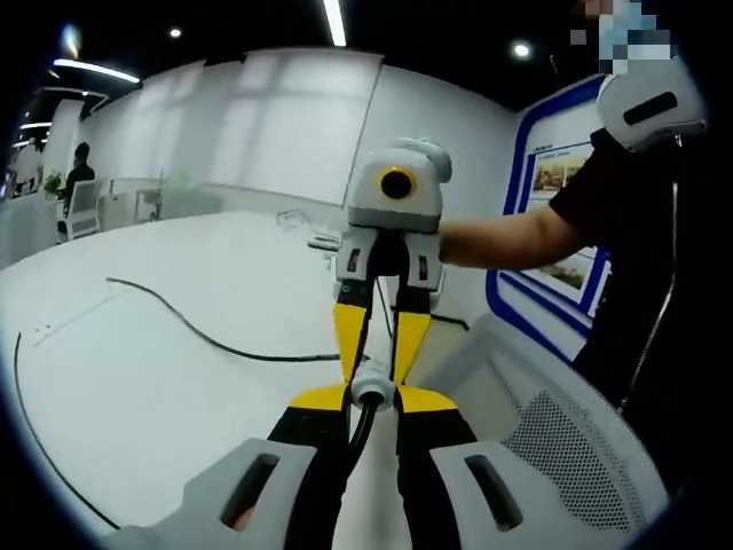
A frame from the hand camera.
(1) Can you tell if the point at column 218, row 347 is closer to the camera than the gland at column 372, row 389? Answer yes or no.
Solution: no
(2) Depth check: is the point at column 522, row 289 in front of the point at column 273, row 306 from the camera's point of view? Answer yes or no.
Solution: no
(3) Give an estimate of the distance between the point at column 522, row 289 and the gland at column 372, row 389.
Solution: 1.99 m
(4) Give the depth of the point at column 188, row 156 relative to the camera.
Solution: 2.12 m
